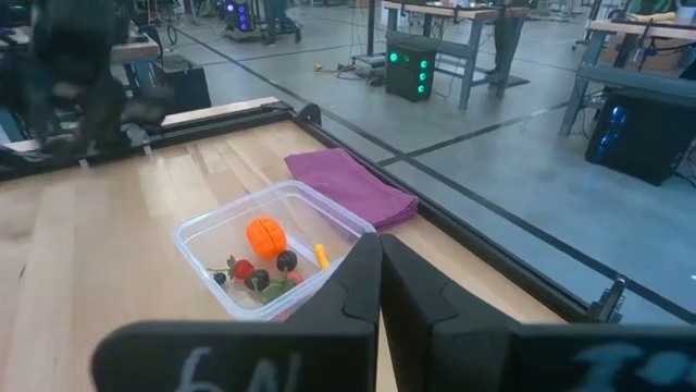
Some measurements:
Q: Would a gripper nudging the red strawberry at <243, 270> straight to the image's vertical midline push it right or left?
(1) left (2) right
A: 2
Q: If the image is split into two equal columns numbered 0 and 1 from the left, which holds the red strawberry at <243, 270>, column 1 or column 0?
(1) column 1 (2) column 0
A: 2
